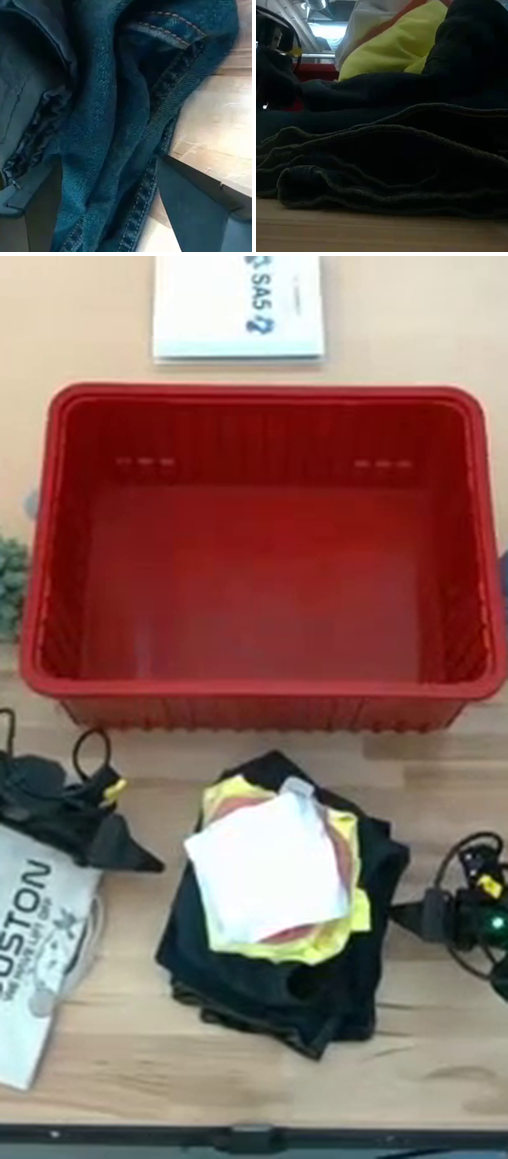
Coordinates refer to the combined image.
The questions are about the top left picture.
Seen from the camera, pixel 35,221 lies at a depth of 6 cm.
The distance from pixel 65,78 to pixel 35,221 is 5 cm.
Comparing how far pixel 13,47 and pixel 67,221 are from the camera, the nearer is pixel 13,47.
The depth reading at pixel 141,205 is 15 cm.
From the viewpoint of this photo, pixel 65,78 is 9 cm away.
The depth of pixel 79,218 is 13 cm.
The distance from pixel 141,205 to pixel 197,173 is 7 cm.
